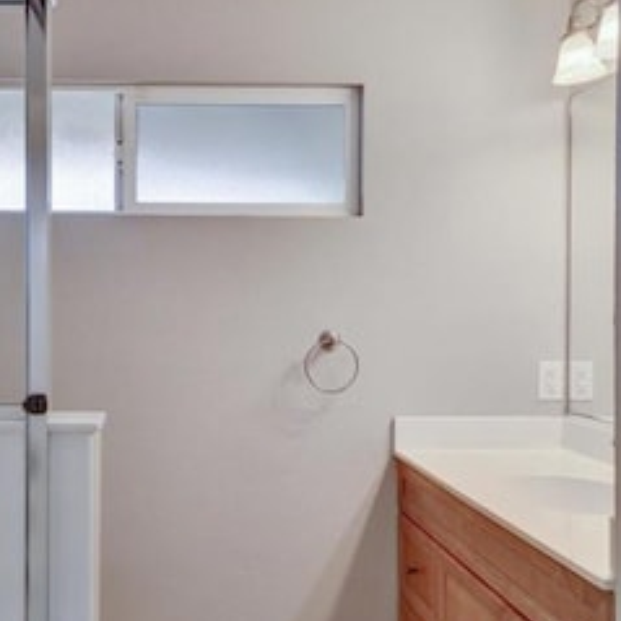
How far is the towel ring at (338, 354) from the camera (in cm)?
232.0
